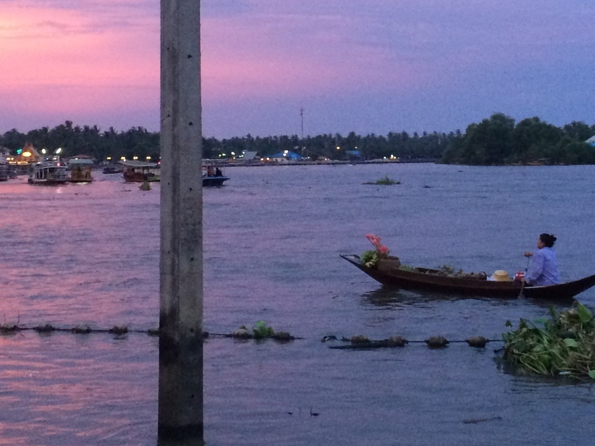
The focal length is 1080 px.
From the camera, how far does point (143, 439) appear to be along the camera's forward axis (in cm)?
897

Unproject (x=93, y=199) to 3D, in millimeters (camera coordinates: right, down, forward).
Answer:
(-14362, -1796, 77740)

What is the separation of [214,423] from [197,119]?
143 inches

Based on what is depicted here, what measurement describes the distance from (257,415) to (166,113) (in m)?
3.93

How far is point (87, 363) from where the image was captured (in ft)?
42.2

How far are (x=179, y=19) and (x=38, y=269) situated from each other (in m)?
22.5

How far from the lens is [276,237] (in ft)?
130

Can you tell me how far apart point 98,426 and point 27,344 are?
16.7ft

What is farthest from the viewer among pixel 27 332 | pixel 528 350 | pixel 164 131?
pixel 27 332

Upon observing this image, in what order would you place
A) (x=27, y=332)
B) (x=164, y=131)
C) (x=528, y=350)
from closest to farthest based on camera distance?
1. (x=164, y=131)
2. (x=528, y=350)
3. (x=27, y=332)

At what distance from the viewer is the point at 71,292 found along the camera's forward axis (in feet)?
74.9

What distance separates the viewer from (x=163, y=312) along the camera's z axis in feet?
23.7

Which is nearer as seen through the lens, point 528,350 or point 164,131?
point 164,131

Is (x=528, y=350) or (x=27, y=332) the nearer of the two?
(x=528, y=350)

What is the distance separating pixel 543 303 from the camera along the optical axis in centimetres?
1880

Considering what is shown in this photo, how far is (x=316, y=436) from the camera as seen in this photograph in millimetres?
9201

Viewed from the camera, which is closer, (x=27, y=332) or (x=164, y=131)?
(x=164, y=131)

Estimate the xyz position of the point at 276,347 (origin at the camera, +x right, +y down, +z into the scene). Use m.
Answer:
(-0.24, 1.56, 13.98)

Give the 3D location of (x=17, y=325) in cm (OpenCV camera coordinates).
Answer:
(-385, 138, 1551)

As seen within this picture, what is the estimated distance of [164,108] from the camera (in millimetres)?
6839

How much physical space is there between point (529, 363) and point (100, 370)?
4.76 meters

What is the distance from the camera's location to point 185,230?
691 cm

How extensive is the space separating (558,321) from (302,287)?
1085 centimetres
